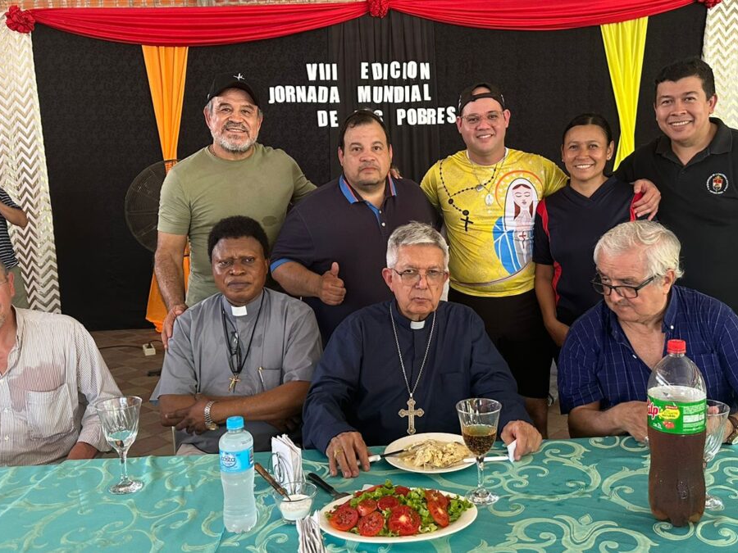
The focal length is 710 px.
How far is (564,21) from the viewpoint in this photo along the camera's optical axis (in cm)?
686

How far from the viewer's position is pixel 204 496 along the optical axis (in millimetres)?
1692

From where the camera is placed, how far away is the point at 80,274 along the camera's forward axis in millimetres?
7196

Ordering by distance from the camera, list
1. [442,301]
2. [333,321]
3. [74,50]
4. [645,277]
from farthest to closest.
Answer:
[74,50], [333,321], [442,301], [645,277]

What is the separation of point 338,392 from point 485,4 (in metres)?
5.68

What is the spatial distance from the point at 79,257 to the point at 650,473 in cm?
668

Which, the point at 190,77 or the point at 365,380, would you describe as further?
the point at 190,77

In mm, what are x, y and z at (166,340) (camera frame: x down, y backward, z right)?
(241, -2703, -760)

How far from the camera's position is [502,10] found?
685 cm

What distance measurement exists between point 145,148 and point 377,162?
4.74 meters

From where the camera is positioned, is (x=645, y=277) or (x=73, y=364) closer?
(x=645, y=277)

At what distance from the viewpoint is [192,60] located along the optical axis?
6.88 metres

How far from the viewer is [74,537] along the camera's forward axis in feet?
5.00

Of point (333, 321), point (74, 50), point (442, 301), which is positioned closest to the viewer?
point (442, 301)

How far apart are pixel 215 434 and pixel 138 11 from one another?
5.37 meters

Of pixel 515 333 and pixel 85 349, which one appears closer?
pixel 85 349

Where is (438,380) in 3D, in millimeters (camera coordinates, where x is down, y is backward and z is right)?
(344, -2323, 230)

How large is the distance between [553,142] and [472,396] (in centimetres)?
544

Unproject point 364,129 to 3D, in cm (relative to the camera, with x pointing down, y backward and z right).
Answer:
(-61, -290, -2)

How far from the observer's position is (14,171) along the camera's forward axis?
705 centimetres

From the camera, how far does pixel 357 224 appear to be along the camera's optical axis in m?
2.95

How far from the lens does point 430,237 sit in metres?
2.31

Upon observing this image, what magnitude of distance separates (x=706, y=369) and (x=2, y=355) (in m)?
2.27
